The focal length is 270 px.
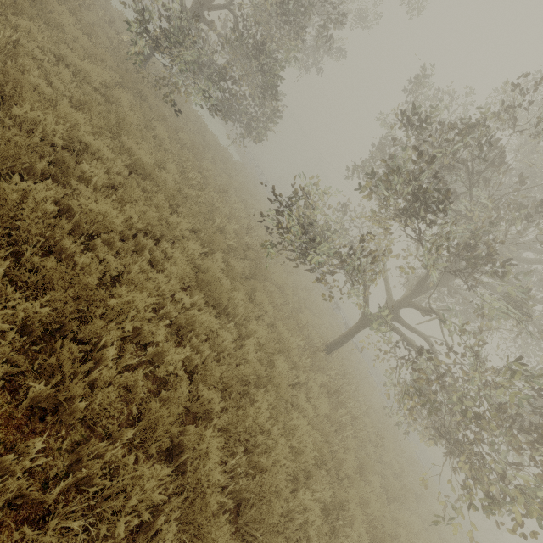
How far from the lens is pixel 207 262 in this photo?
20.7ft

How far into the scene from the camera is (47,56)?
20.4ft

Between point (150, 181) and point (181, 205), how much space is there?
108 centimetres

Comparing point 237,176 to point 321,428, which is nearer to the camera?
point 321,428

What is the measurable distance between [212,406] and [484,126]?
743cm

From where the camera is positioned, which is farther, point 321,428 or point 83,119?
point 321,428

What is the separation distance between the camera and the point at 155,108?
36.6ft

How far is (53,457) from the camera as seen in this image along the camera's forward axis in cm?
246

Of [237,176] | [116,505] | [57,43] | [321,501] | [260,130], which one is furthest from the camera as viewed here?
[237,176]

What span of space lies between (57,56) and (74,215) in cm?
553

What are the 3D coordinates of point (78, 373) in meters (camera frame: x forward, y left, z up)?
(2.75, 1.95, -1.03)

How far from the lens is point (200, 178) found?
9977 mm

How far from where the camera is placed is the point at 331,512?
17.9 feet

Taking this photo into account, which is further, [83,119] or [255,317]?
[255,317]

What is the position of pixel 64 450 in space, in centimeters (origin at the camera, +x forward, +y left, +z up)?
(256, 196, -169)

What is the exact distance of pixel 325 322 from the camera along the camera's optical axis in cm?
1577

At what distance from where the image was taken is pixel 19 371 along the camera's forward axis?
2471 millimetres

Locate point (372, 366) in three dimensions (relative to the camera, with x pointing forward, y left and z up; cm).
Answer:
(2269, -840, -798)

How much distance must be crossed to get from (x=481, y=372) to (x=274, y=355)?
4.96 metres

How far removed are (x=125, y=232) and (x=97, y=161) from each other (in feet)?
5.23

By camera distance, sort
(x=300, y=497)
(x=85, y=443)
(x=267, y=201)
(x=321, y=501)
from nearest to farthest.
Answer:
(x=85, y=443)
(x=300, y=497)
(x=321, y=501)
(x=267, y=201)

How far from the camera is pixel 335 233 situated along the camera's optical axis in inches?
435

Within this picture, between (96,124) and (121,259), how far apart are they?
10.3 feet
